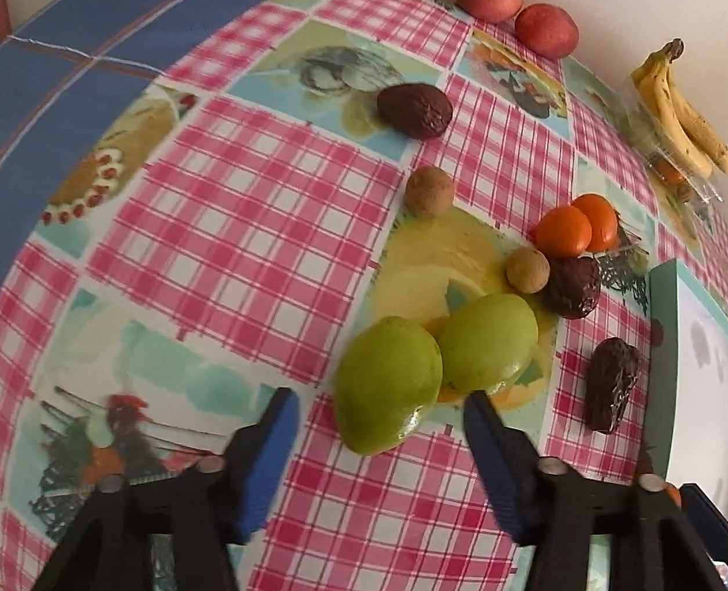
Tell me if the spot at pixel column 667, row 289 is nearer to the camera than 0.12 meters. No.
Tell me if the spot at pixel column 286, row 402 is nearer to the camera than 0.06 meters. No.
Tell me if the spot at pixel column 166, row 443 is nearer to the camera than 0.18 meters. Yes.
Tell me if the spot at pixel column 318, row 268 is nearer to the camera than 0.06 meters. No.
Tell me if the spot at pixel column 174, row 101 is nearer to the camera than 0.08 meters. No.
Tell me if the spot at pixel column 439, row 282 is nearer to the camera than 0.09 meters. No.
